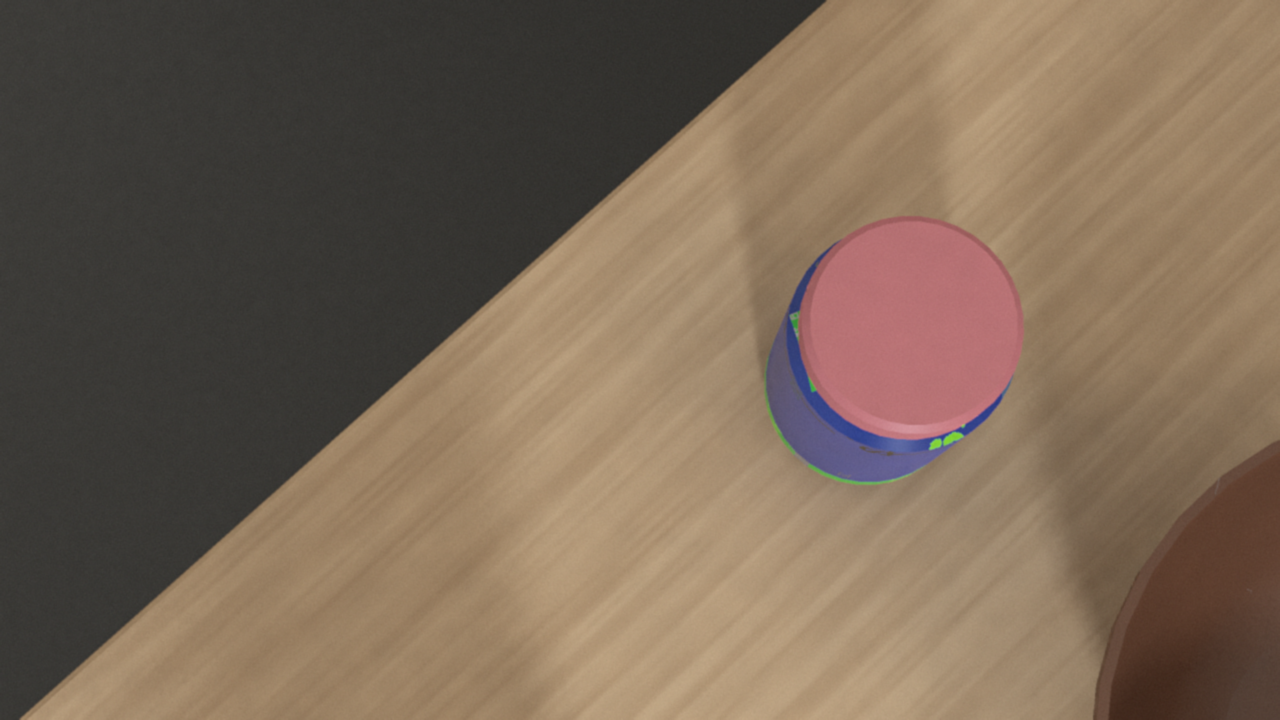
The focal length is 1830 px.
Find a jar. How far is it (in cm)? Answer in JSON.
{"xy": [893, 349], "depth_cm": 47.0}
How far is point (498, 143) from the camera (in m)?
1.268
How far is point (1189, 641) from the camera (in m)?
0.551
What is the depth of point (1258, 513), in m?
0.538
